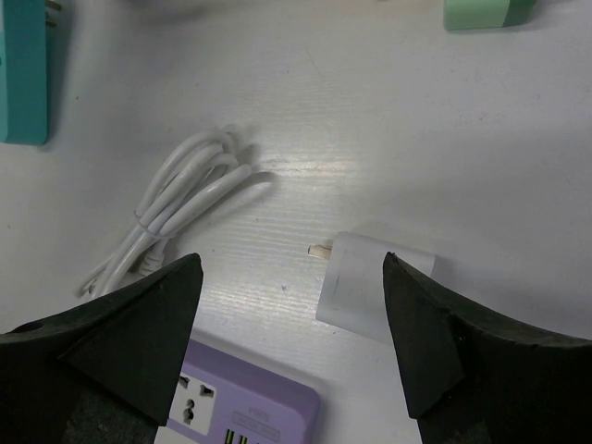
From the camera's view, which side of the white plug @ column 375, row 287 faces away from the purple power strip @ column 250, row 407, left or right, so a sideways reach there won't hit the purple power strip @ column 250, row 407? right
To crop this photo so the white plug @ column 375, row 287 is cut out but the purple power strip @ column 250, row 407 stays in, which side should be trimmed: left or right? right
